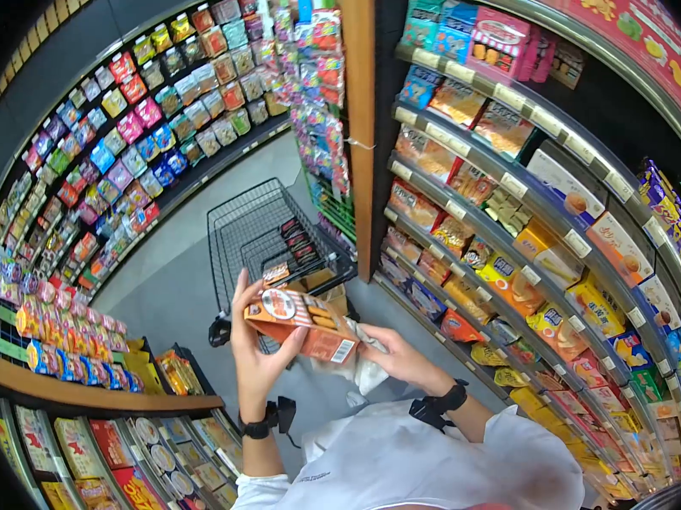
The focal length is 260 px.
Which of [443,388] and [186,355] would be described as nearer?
[443,388]

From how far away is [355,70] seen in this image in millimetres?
522

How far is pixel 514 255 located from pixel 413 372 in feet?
1.725

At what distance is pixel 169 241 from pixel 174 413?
1416 mm

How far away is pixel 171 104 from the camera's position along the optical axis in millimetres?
1503

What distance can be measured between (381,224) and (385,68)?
69.9 cm

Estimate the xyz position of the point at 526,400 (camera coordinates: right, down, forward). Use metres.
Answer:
(1.015, 0.804, 0.997)

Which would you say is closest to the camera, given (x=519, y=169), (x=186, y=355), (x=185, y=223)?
(x=519, y=169)

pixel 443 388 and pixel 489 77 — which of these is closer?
pixel 443 388

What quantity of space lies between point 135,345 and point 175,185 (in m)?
1.710

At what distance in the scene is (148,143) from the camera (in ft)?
5.222

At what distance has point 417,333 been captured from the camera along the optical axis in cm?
155.4

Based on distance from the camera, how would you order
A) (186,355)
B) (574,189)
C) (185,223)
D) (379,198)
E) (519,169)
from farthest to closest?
(185,223) > (186,355) > (379,198) > (519,169) > (574,189)

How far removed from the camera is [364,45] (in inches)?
17.81

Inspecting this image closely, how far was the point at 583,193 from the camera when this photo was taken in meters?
0.356

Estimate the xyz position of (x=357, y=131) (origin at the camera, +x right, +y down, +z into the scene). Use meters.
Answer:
(0.047, -0.363, 0.710)

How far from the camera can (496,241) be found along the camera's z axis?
2.223 ft

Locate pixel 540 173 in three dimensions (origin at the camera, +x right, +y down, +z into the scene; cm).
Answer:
(43.4, -18.4, 42.9)

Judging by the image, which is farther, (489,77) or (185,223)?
(185,223)

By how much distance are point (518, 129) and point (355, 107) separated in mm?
421

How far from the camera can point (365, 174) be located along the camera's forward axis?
85.5cm

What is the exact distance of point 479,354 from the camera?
3.986 feet

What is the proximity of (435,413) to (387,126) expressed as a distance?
71.5cm
